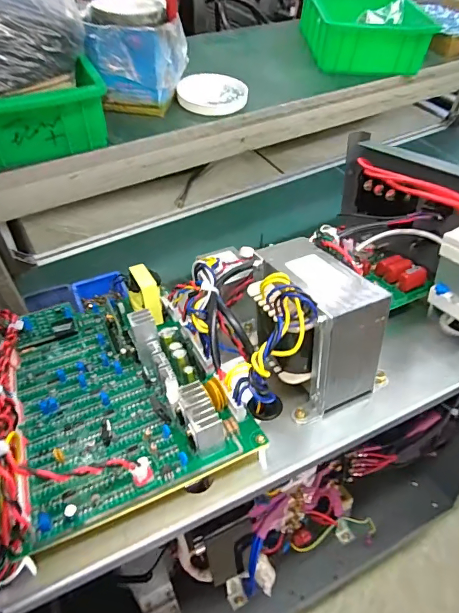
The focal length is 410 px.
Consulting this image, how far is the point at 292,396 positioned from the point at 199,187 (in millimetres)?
921

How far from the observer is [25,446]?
30.5 centimetres

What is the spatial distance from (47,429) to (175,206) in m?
0.849

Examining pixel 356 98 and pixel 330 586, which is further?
pixel 356 98

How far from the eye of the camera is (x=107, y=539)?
0.274m

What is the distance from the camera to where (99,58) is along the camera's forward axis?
48.5cm

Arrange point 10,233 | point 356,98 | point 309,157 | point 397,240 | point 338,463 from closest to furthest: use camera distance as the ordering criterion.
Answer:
point 338,463 → point 397,240 → point 356,98 → point 10,233 → point 309,157

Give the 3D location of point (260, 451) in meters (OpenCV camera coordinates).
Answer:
(0.023, 0.109, 0.307)

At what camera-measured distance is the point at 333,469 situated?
0.419 metres

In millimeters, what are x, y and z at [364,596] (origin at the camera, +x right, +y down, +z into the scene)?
(179, 385, 544)

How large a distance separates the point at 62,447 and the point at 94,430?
0.025m

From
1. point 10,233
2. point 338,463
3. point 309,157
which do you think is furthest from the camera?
point 309,157

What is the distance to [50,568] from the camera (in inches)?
10.38

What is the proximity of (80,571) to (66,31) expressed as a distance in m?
0.495

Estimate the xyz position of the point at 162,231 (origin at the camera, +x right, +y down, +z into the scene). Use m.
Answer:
(-0.166, -0.187, 1.018)

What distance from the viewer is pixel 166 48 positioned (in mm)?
501

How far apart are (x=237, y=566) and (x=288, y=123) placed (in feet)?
1.924

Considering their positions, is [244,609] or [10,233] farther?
[10,233]

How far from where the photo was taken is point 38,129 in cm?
44.7

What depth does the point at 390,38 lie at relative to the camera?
2.076 ft

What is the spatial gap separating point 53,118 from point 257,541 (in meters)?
0.482

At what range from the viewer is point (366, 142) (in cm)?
48.9

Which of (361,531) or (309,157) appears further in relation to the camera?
(309,157)
